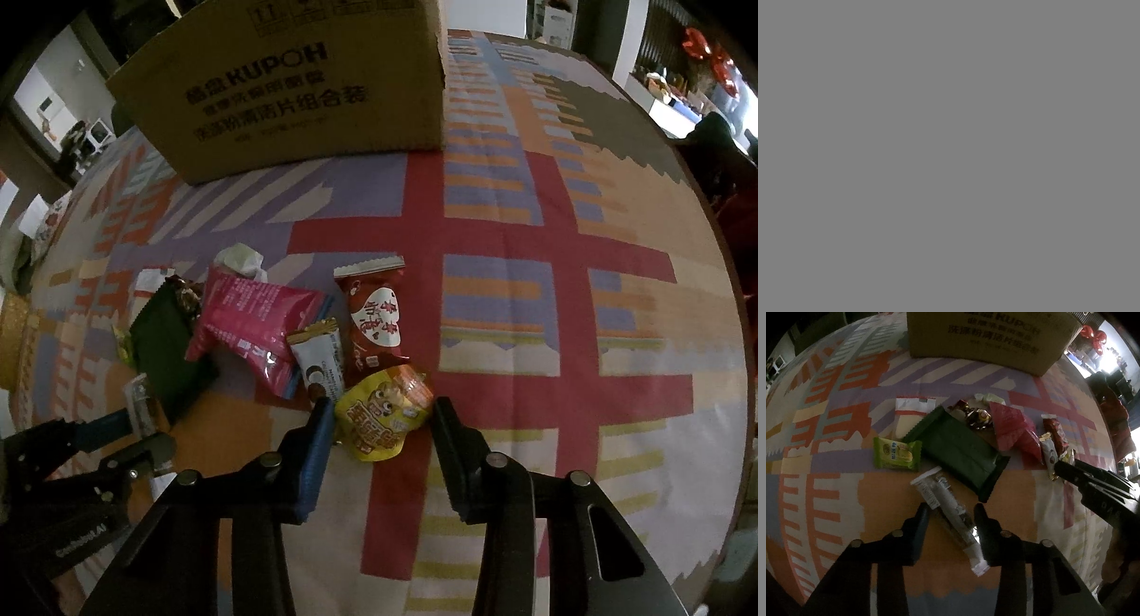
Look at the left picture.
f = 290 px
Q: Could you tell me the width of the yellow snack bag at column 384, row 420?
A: 4.3 centimetres.
